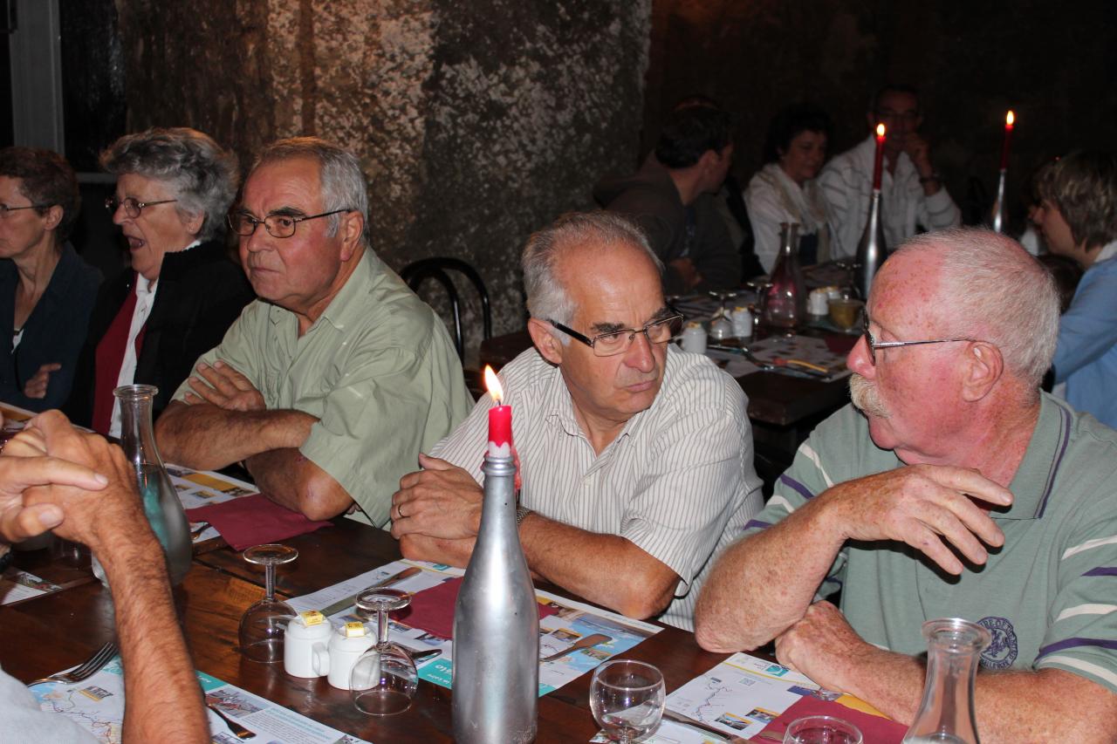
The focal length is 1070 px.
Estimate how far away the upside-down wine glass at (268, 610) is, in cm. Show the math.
Edges: (272, 544), (265, 662)
True size ≈ 17.9 cm
Size in the image = √((272 − 265)² + (662 − 544)²) = 118 px
Distance = focal length × true size ÷ size in the image = 1070 × 17.9 ÷ 118 = 162.3 cm
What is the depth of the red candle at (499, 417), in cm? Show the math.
Edges: (490, 366), (496, 456)
True size ≈ 10.5 cm
Size in the image = √((496 − 490)² + (456 − 366)²) = 90 px
Distance = focal length × true size ÷ size in the image = 1070 × 10.5 ÷ 90 = 124.8 cm
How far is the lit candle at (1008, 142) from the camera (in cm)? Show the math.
Edges: (1012, 109), (1004, 169)
True size ≈ 26.7 cm
Size in the image = √((1012 − 1004)² + (169 − 109)²) = 61 px
Distance = focal length × true size ÷ size in the image = 1070 × 26.7 ÷ 61 = 468.3 cm
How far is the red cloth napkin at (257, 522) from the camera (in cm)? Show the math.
Edges: (187, 512), (328, 524)
True size ≈ 28.9 cm
Size in the image = √((328 − 187)² + (524 − 512)²) = 142 px
Distance = focal length × true size ÷ size in the image = 1070 × 28.9 ÷ 142 = 217.8 cm
